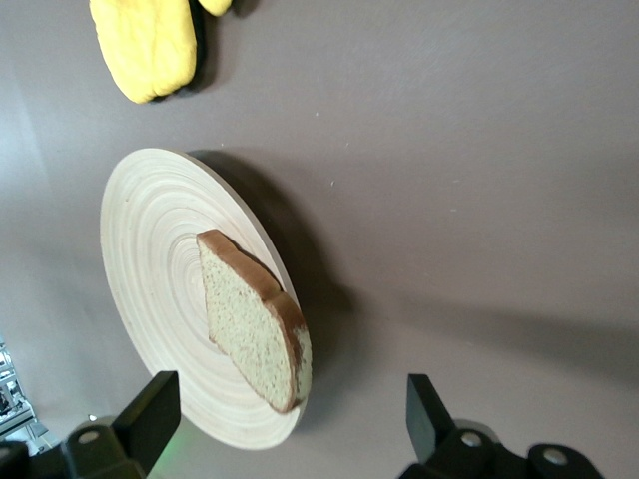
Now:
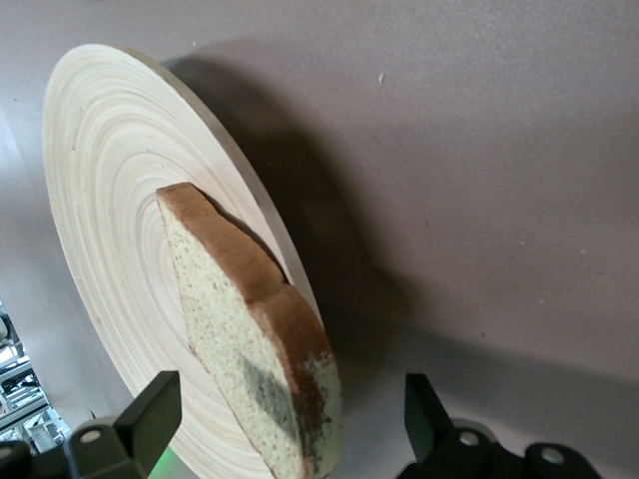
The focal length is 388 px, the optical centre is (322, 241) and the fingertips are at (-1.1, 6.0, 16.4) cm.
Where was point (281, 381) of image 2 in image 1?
[280, 340]
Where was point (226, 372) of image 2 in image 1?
[241, 348]
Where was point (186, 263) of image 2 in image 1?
[216, 280]
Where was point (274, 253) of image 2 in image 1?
[274, 275]
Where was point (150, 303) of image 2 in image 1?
[173, 310]
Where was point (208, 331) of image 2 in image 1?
[229, 323]
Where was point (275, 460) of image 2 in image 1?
[273, 395]
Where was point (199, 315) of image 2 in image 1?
[222, 313]
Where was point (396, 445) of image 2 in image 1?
[345, 396]
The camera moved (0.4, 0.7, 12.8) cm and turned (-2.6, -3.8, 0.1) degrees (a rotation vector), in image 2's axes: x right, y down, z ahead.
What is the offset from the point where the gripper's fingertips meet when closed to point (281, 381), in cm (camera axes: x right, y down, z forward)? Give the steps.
Match in image 1: (280, 340)
Lens distortion: small
With the camera's turn undone = (280, 340) rotated by (2.6, 3.8, -0.1) degrees = (306, 321)
Parallax in y = 321 - 381 = -60 px
Pixels from centre = 321 - 241 = 80 px
Depth = (focal length · move down - pixels from centre · move ahead) / parallax = (388 · 0.7 - 80 · 12.8) / (-60) = (271.6 - 1024) / (-60) = -752.4 / (-60) = 12.5 cm
Right of the camera = (x - centre x) · depth / focal length = (281 - 322) · 12.5 / 388 = -1.3 cm
Down from the camera = (y - centre y) · depth / focal length = (381 - 241) · 12.5 / 388 = 4.5 cm
From the fingertips = (right, down, depth) - fingertips = (-1.3, 4.5, 12.5) - (-1.1, 6.0, 16.4) = (-0.2, -1.5, -3.9) cm
Between the fingers? no
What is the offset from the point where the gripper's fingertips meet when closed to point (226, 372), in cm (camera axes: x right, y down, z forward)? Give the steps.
Match in image 1: (241, 348)
Lens distortion: small
With the camera's turn undone = (241, 348) rotated by (2.6, 3.8, -0.1) degrees = (268, 328)
Parallax in y = 328 - 372 = -44 px
Pixels from centre = 328 - 241 = 87 px
Depth = (focal length · move down - pixels from centre · move ahead) / parallax = (388 · 0.7 - 87 · 12.8) / (-44) = (271.6 - 1113.6) / (-44) = -842 / (-44) = 19.1 cm
Right of the camera = (x - centre x) · depth / focal length = (226 - 322) · 19.1 / 388 = -4.7 cm
Down from the camera = (y - centre y) · depth / focal length = (372 - 241) · 19.1 / 388 = 6.4 cm
From the fingertips = (right, down, depth) - fingertips = (-4.7, 6.4, 19.1) - (-1.1, 6.0, 16.4) = (-3.6, 0.4, 2.7) cm
Between the fingers? no
